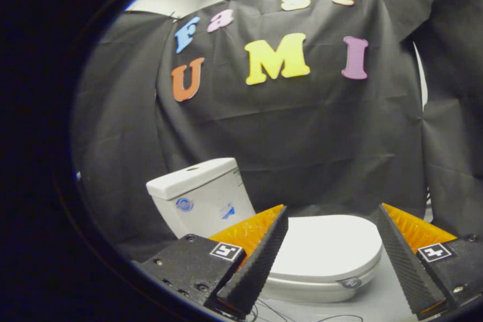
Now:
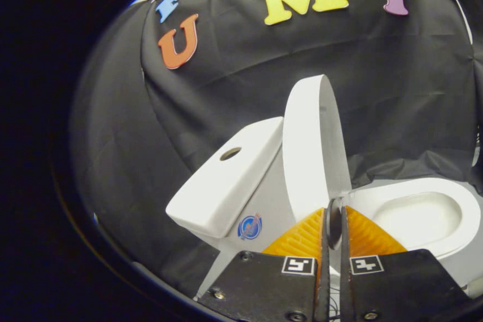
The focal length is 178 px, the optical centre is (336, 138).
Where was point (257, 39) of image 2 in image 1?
[239, 94]
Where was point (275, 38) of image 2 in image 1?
[252, 96]
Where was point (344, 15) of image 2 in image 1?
[307, 80]
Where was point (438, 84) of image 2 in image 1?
[389, 145]
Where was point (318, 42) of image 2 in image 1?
[284, 105]
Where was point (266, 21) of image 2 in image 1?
[247, 81]
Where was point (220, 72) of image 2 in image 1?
[210, 116]
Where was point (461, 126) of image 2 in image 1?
[414, 185]
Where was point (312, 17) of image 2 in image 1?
[281, 82]
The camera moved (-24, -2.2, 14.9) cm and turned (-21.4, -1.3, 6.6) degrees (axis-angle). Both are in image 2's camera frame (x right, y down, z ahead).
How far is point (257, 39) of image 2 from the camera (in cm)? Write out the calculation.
Match in image 1: (239, 94)
Lens distortion: too large to triangulate
Depth by eye: about 61.9 cm
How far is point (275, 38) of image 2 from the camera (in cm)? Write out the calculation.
Match in image 1: (252, 96)
Lens distortion: too large to triangulate
Depth by eye: about 63.9 cm
